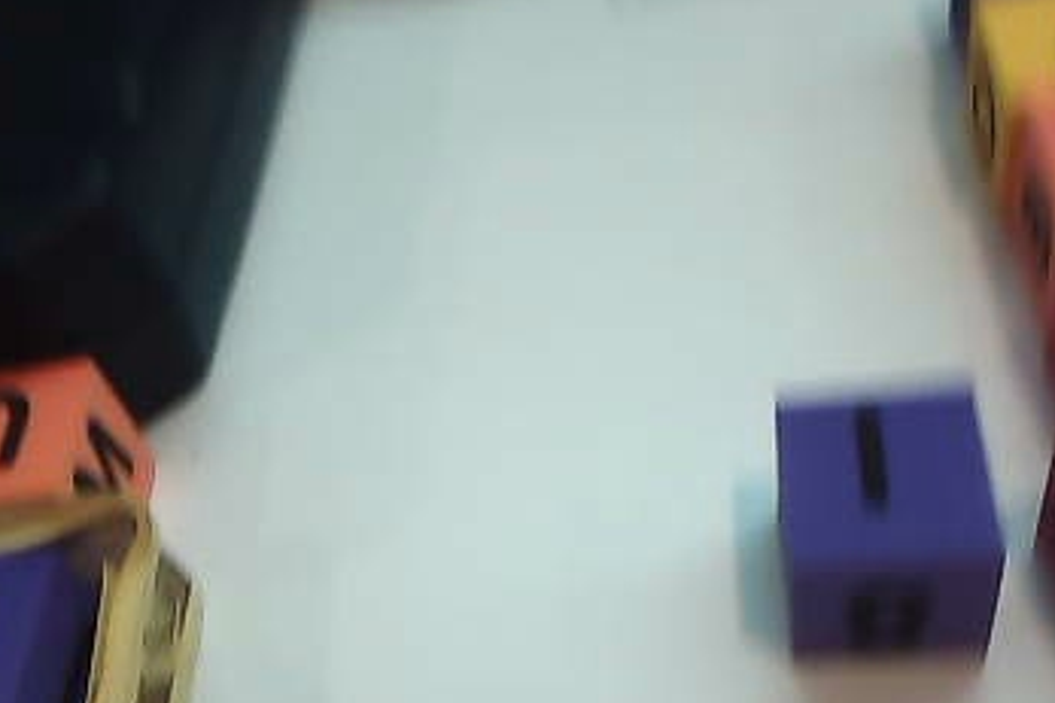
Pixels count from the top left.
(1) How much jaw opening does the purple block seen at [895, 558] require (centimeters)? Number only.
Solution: 5.0
